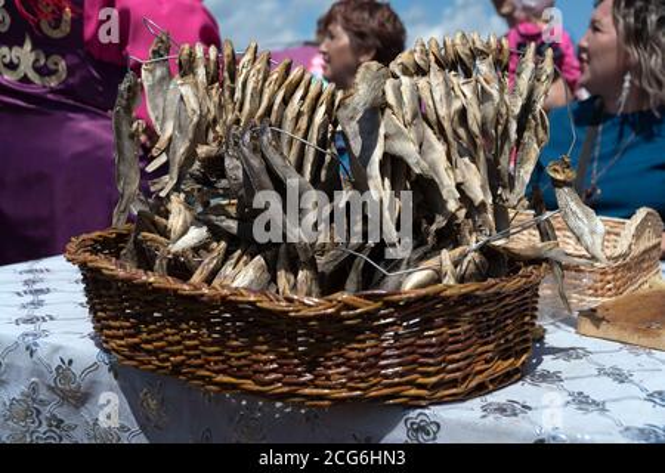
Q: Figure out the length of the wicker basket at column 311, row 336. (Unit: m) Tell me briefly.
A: I'd guess 0.4 metres.
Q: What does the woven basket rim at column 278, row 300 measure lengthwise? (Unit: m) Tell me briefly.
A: I'd guess 0.5 metres.
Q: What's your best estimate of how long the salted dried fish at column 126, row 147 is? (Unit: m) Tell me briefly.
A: Roughly 0.2 metres at its longest.
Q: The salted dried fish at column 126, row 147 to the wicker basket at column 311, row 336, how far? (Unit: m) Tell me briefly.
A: approx 0.4 metres
